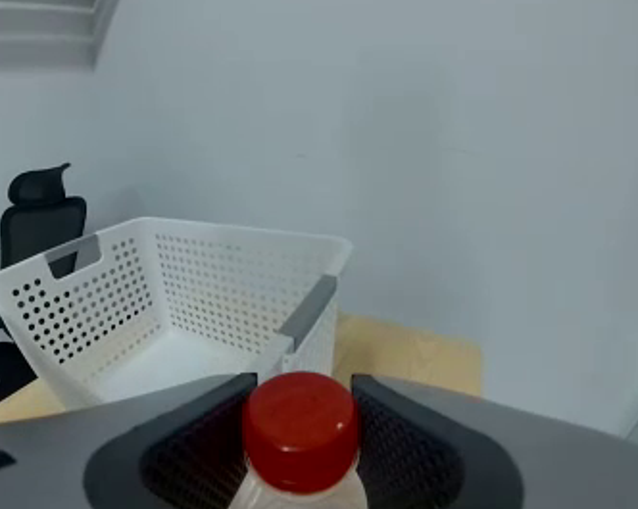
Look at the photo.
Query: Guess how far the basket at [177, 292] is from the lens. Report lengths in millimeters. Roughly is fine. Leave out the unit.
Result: 454
